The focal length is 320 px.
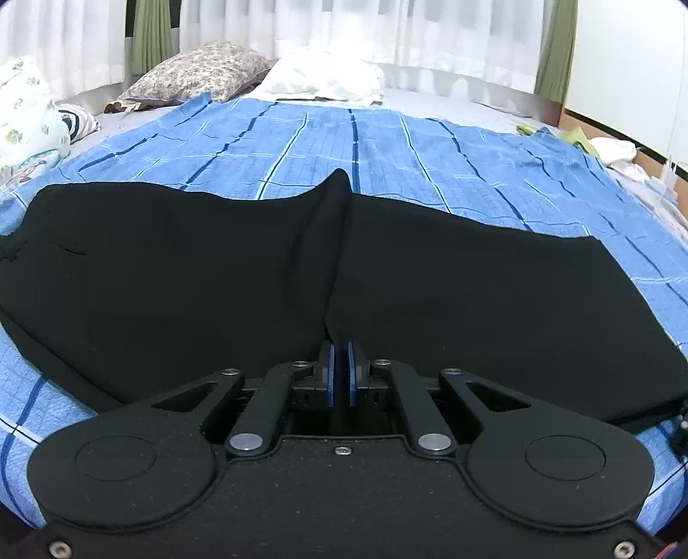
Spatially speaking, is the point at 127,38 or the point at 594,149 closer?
the point at 594,149

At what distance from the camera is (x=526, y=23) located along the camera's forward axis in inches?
45.87

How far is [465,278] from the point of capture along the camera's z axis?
23.0cm

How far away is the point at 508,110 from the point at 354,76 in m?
0.99

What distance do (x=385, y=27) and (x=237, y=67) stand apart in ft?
2.65

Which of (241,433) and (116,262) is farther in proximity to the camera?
(116,262)

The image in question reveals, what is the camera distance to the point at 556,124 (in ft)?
4.78

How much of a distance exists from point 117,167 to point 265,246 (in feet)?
1.27

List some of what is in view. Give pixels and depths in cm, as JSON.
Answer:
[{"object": "blue checked bedspread", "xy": [388, 141], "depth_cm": 55.4}]

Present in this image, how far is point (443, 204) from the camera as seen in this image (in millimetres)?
371

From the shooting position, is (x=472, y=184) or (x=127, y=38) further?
(x=127, y=38)

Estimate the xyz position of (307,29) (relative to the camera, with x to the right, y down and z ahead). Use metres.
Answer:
(-0.194, -1.258, 1.353)

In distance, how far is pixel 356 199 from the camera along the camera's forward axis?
298 millimetres

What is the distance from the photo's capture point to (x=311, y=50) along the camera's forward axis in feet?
3.36

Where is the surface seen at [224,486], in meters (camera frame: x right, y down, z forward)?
(-0.021, 0.039, 0.045)

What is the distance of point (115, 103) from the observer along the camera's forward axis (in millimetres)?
1076

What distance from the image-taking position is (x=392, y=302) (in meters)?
0.21

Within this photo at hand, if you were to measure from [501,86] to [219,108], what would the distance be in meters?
1.48
